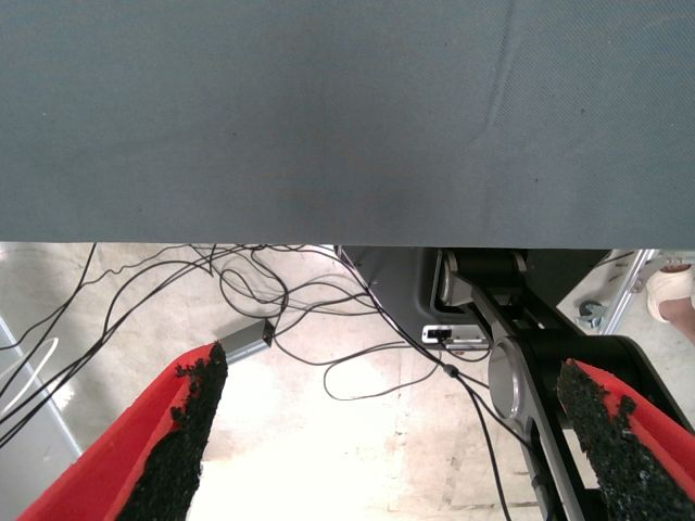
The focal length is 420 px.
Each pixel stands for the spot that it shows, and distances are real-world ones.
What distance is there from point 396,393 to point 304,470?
0.647m

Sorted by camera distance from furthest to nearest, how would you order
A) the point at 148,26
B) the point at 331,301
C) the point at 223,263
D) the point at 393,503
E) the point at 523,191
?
1. the point at 393,503
2. the point at 331,301
3. the point at 223,263
4. the point at 523,191
5. the point at 148,26

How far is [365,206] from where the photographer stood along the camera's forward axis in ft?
0.755

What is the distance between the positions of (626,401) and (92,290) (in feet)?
4.655

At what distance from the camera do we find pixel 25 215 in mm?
230

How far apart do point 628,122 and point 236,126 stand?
19.3cm

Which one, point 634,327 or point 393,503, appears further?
point 393,503

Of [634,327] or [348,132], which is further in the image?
[634,327]

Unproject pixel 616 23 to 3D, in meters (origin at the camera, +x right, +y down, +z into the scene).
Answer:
(0.114, -0.106, 0.183)

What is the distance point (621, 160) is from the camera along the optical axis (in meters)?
0.218

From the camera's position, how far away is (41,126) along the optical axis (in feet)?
0.666

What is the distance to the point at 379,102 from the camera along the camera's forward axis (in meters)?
0.200

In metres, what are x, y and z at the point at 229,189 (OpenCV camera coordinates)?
(-0.066, -0.040, 0.222)

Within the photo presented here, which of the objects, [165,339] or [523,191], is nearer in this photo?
[523,191]

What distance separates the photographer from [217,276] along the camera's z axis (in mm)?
1229

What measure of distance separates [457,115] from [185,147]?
0.444 ft

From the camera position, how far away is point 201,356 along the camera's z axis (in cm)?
8.7

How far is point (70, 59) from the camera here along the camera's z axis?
187 millimetres

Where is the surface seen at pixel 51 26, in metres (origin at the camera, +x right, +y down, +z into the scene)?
(-0.130, -0.102, 0.180)

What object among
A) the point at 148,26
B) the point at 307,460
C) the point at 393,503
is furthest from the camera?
the point at 393,503

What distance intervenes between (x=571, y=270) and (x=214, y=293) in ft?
3.162

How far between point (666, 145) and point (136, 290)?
1308mm

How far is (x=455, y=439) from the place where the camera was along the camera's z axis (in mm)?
1728
